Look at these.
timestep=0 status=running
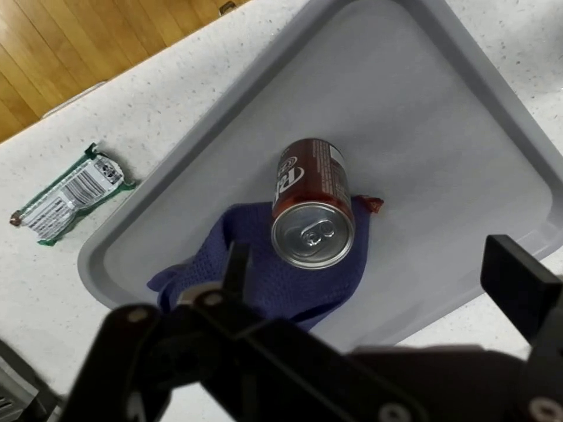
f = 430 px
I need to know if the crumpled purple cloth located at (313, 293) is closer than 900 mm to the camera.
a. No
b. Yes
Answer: b.
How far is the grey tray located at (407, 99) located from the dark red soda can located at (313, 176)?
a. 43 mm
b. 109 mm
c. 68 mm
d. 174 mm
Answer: b.
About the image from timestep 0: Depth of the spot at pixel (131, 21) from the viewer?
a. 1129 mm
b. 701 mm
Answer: a.
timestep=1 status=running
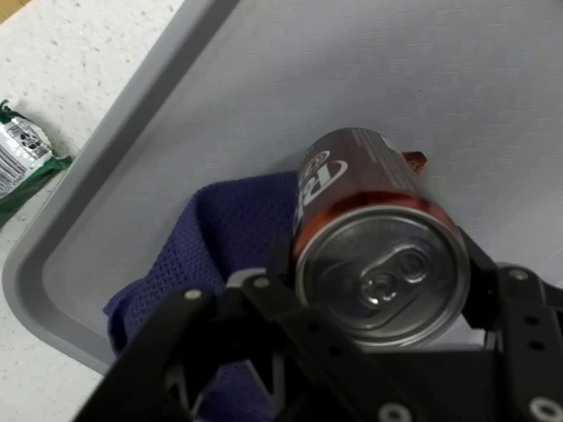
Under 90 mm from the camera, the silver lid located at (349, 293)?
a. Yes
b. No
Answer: b.
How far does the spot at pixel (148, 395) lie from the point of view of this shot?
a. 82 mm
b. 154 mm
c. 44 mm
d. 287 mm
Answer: a.
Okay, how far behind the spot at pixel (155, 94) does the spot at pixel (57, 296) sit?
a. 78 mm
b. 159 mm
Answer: a.
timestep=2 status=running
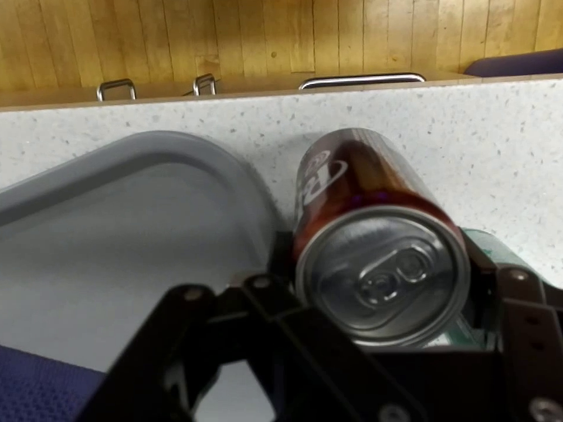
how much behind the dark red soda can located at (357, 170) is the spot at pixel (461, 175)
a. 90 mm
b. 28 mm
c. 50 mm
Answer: a.
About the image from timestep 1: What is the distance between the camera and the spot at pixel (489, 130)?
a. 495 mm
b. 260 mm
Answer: b.
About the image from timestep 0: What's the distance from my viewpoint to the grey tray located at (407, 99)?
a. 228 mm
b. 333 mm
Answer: b.
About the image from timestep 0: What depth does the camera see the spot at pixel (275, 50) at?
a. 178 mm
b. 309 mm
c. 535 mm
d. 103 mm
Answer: b.
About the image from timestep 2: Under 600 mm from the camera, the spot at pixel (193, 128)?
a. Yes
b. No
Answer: a.
